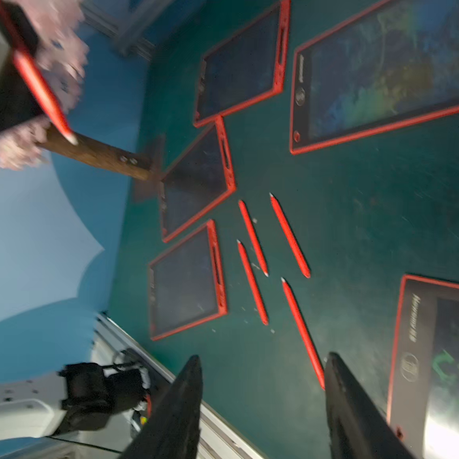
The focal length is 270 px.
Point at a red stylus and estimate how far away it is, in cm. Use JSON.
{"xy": [242, 206], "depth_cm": 40.2}
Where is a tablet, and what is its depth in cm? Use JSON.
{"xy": [419, 61], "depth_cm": 26.6}
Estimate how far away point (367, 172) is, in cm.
28.5
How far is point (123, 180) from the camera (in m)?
0.716
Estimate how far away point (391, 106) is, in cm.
27.8
